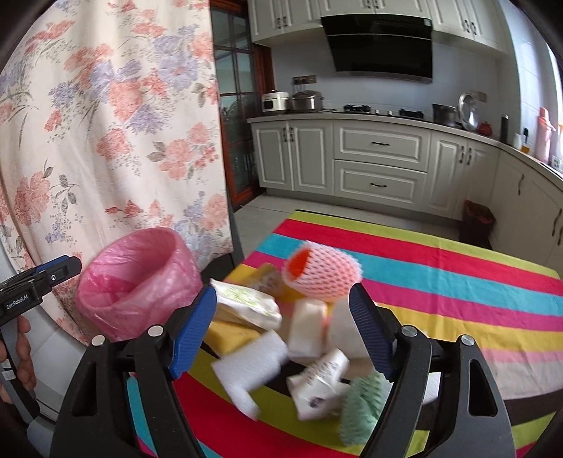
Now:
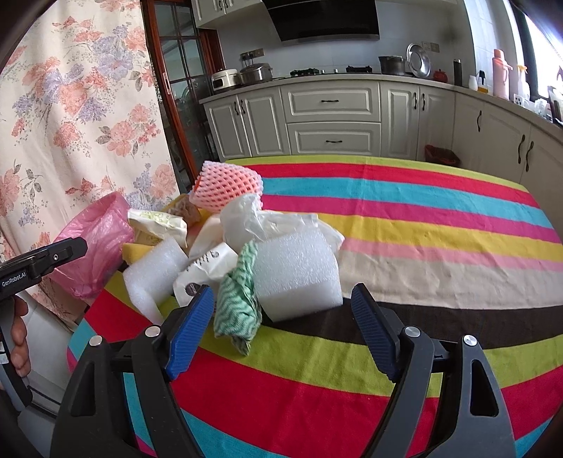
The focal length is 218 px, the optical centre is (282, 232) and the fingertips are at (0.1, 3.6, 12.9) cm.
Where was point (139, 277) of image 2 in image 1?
[239, 376]
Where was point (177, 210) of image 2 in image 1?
[265, 286]
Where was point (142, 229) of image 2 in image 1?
[230, 311]
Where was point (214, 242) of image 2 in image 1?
[319, 340]
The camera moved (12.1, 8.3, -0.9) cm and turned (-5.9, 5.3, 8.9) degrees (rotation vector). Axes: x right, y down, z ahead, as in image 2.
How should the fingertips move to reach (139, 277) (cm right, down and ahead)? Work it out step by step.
Match in image 1: (239, 376)
Lens distortion: too large to triangulate
Depth by eye ≈ 19.8 cm
Right of the camera ≈ -15.7 cm
Down from the camera ≈ 4.9 cm
Offset = (right, down, depth) - fingertips = (-15.7, 4.9, 19.8) - (0.1, 3.6, 12.9) = (-15.8, 1.3, 6.9) cm
Between the fingers? no
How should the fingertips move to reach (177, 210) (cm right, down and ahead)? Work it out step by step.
Match in image 1: (265, 286)
Lens distortion: too large to triangulate
Depth by eye ≈ 30.7 cm
Right of the camera ≈ -16.2 cm
Down from the camera ≈ -3.4 cm
Offset = (right, down, depth) - fingertips = (-16.2, -3.4, 30.7) - (0.1, 3.6, 12.9) = (-16.3, -7.0, 17.8) cm
Between the fingers? no
